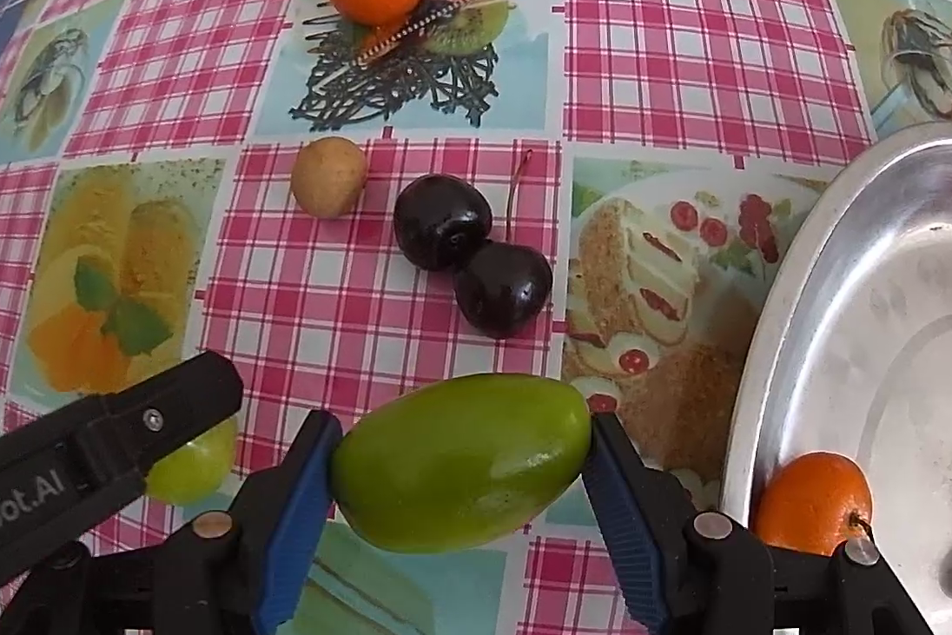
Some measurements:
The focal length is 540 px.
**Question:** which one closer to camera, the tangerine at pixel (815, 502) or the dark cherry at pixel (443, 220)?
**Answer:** The tangerine.

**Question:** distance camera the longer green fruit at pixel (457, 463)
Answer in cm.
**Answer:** 9.7 cm.

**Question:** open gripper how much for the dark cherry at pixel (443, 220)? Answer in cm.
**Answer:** 2.8 cm.

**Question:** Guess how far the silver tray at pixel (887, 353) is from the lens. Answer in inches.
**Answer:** 5.2 in.

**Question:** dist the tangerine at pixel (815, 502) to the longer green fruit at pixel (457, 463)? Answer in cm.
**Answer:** 9.4 cm.

